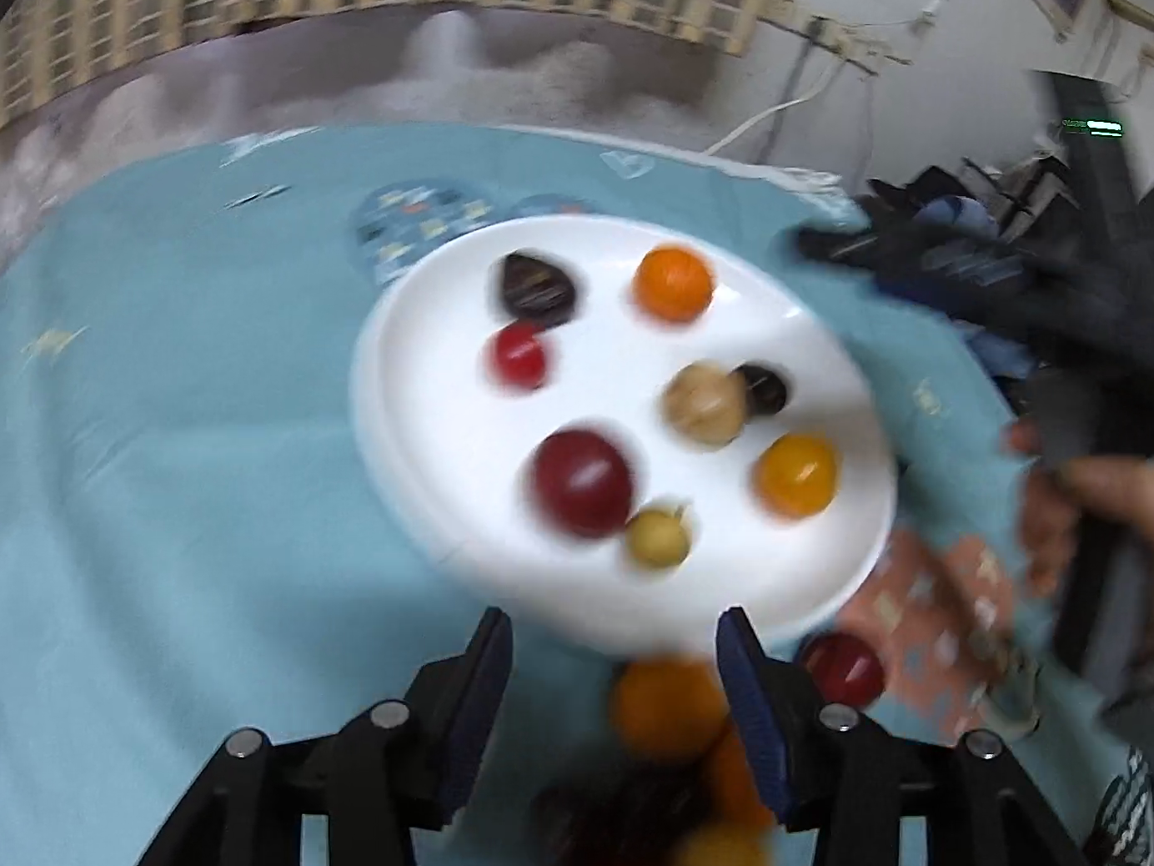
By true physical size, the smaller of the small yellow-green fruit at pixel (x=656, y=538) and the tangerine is the small yellow-green fruit.
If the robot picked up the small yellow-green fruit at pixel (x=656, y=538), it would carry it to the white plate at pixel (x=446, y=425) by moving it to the left in the frame.
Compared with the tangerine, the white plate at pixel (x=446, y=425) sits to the left in the photo.
